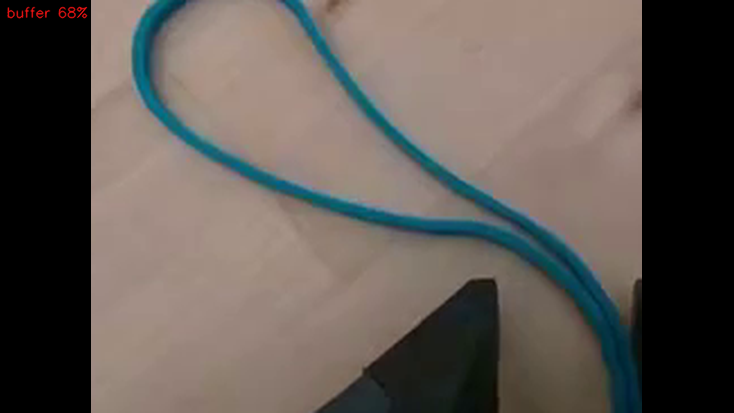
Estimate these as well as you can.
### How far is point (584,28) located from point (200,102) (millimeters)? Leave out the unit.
61

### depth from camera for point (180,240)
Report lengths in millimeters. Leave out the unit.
116

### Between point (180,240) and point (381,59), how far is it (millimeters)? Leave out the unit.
41

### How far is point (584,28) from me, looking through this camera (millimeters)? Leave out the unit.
112

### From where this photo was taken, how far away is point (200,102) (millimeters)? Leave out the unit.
118

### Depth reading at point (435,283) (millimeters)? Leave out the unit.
109

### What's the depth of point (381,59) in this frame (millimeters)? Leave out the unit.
116

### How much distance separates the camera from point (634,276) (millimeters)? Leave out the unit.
105

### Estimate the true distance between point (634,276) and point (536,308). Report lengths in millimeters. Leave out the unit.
15

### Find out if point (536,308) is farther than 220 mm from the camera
no

